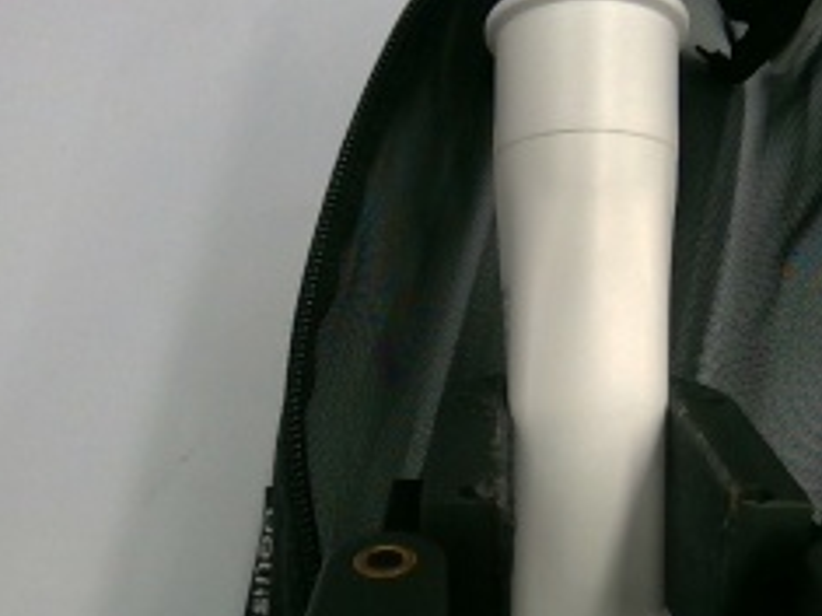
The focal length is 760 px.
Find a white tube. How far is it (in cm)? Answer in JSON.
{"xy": [582, 320], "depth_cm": 9.5}
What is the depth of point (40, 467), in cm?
17.5
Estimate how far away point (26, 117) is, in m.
0.19
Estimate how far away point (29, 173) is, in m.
0.19
